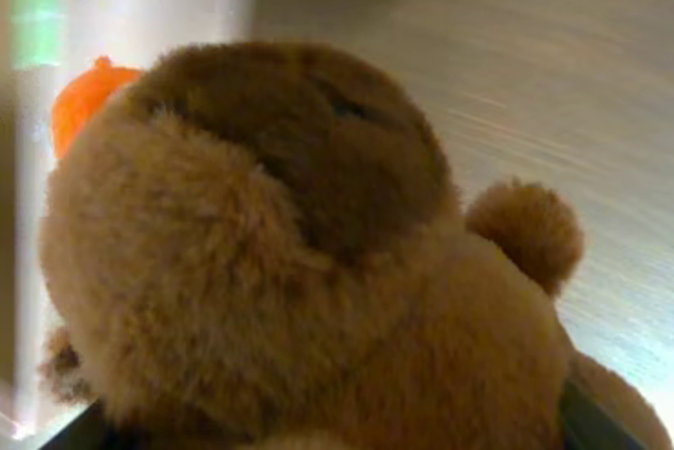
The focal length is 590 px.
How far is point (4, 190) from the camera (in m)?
0.340
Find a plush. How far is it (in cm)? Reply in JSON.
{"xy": [314, 330], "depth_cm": 6.7}
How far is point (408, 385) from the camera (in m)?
0.068
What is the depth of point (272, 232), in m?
0.068
